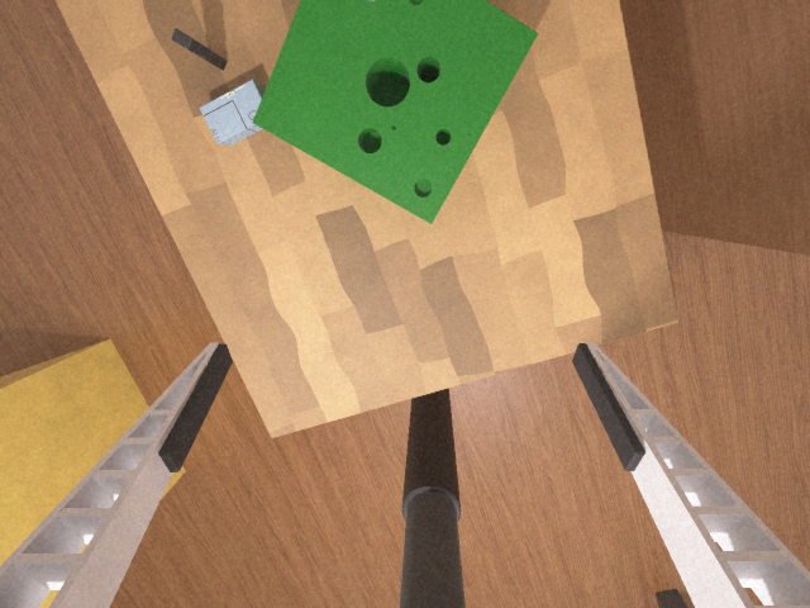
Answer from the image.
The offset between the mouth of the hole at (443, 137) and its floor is 0.02 m.
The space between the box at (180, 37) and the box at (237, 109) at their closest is 0.03 m.
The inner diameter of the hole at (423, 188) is 0.02 m.
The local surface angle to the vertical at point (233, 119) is 90°.
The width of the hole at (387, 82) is 0.04 m.
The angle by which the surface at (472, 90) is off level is 0°.
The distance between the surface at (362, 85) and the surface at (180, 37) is 0.19 m.
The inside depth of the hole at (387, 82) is 0.05 m.
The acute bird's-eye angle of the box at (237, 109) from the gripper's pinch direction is 23°.
